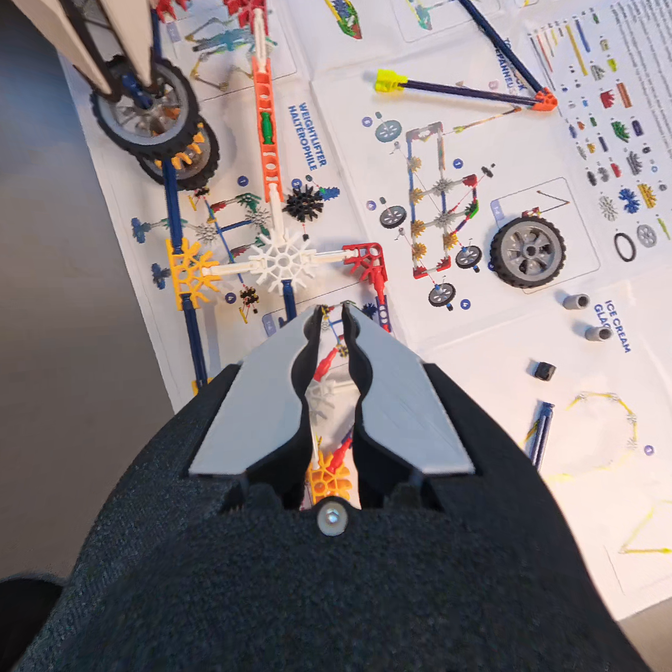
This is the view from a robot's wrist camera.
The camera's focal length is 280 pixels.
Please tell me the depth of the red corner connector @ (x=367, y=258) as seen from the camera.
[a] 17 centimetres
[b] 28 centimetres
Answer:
[a]
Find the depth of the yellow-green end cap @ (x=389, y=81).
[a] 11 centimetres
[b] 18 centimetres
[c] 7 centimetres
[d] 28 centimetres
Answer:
[b]
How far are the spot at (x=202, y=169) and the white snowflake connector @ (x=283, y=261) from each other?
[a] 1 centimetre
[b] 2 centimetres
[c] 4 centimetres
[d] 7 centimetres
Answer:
[d]
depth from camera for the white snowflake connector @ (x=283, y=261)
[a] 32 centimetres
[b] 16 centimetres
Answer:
[b]
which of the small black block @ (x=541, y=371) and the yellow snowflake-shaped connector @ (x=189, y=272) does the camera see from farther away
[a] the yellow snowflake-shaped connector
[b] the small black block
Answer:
[b]
